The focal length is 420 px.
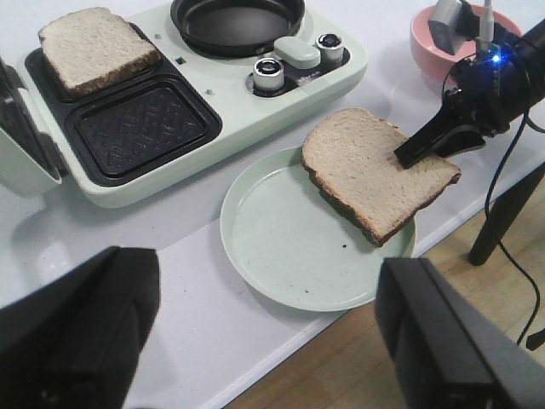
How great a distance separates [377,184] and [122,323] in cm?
34.3

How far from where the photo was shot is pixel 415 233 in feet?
1.27

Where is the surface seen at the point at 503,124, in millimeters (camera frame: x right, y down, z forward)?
(203, -53, 370)

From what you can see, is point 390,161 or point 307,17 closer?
point 390,161

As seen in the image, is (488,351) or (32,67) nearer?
(488,351)

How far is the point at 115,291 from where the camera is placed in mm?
90

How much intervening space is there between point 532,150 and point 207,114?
0.36 m

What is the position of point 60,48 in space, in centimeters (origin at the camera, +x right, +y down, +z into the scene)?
(-24.4, -15.6, 48.2)

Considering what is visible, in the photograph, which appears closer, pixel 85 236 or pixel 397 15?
pixel 85 236

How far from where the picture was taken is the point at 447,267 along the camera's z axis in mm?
1241

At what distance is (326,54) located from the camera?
1.534 ft

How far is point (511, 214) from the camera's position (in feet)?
3.24

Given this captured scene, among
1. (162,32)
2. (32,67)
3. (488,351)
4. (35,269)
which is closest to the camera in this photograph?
(488,351)

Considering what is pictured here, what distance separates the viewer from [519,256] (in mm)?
1265

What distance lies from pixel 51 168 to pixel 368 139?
0.965 feet

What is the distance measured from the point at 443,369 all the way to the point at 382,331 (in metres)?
0.04

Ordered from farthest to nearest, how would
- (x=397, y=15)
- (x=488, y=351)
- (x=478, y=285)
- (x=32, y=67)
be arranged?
(x=478, y=285) > (x=397, y=15) > (x=32, y=67) > (x=488, y=351)

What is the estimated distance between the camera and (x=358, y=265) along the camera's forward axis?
38.1 centimetres

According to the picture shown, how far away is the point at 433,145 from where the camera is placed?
1.262 feet

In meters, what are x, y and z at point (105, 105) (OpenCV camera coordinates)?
(-0.177, -0.084, 0.442)

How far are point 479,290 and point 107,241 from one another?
1.12 meters

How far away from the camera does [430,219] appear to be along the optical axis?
42.0cm

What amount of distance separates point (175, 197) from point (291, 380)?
30.32 inches
